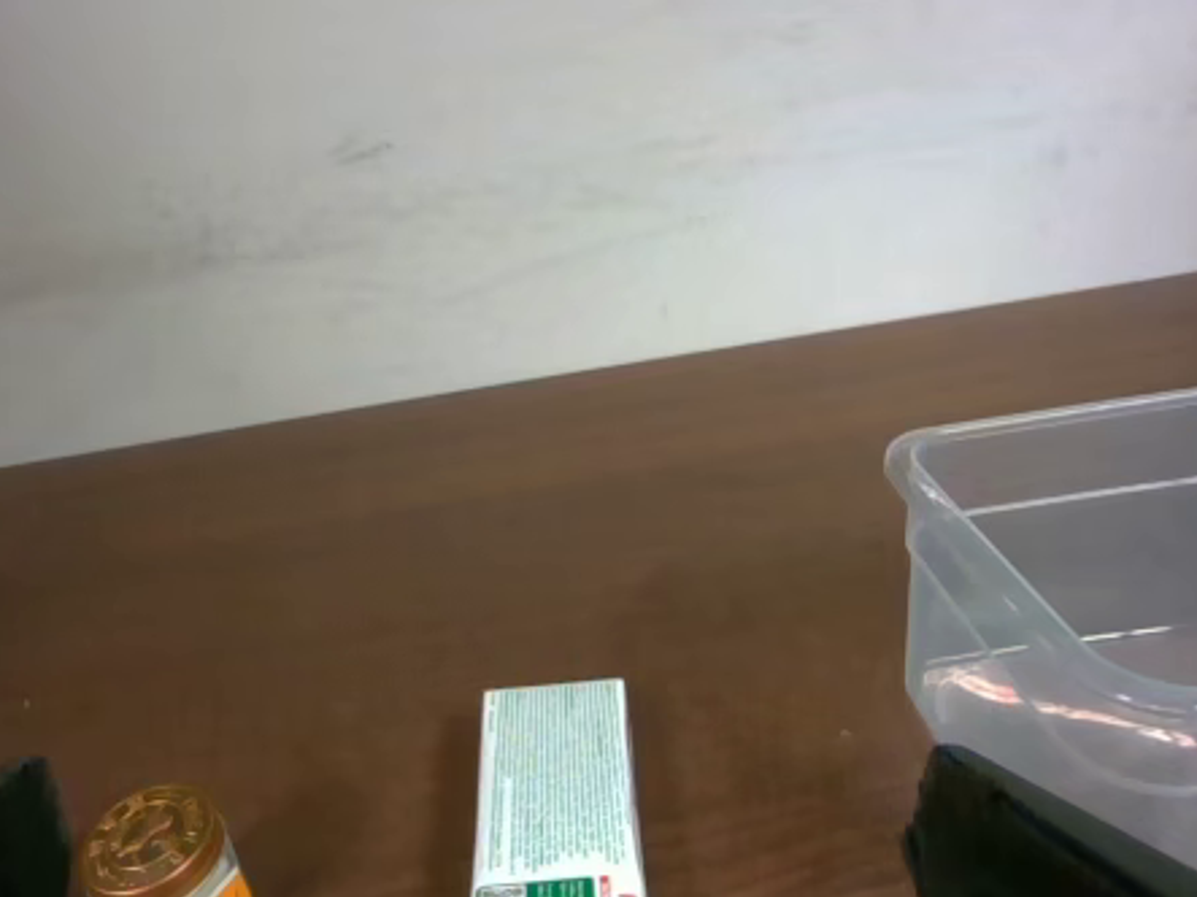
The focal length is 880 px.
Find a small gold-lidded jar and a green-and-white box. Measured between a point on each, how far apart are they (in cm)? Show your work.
Small gold-lidded jar: at (160, 874), depth ≈ 23.9 cm
Green-and-white box: at (557, 890), depth ≈ 24.3 cm
Gap in the image plane ≈ 10.9 cm
Depth gap = 24.3 - 23.9 = 0.4 cm
Distance = sqrt(gap in the image plane^2 + depth gap^2) = sqrt(10.9^2 + 0.4^2) = 10.9 cm
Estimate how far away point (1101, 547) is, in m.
0.31
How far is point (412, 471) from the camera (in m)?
0.54
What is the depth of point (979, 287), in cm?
62.1
